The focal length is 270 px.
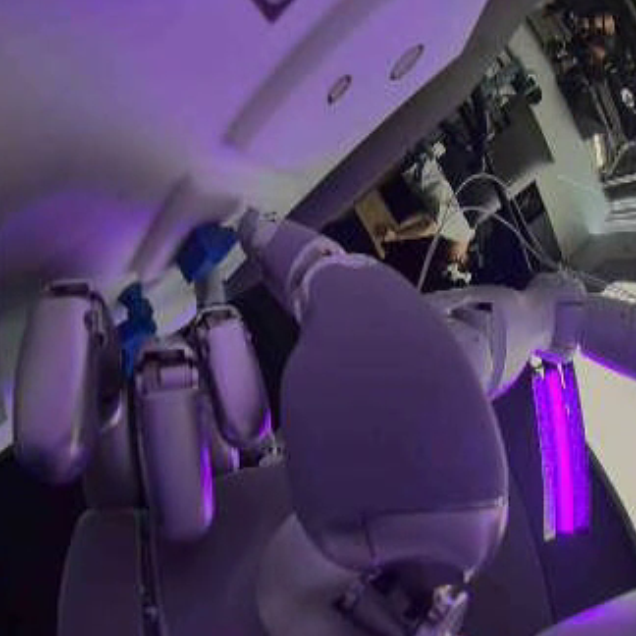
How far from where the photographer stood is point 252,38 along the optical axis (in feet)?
0.18

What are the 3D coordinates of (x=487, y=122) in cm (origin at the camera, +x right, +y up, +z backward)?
(42.1, 36.7, -50.7)

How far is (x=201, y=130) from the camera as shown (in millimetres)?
71

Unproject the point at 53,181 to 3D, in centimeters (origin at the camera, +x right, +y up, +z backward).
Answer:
(-6.1, 2.6, -3.9)

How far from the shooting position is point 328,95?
9.3cm

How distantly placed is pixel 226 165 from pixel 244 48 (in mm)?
47

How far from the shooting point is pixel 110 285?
0.323ft

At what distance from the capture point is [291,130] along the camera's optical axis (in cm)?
9.9

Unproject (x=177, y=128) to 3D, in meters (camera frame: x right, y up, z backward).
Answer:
(-0.040, 0.045, -0.062)

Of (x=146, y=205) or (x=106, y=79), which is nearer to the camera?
(x=106, y=79)

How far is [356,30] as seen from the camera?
2.62 inches

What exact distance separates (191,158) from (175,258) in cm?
5.6

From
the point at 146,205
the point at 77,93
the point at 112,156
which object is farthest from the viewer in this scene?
the point at 146,205

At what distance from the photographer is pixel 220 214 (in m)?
0.13

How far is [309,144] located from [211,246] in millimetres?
65

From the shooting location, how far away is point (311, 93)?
0.275 feet

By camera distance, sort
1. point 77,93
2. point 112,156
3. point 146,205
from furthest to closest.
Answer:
point 146,205 > point 112,156 > point 77,93

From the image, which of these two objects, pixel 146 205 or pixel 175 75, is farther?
pixel 146 205

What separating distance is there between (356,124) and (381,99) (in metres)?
0.02

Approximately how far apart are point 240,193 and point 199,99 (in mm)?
68

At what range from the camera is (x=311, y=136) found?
11.8cm

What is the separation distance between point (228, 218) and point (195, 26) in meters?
0.11
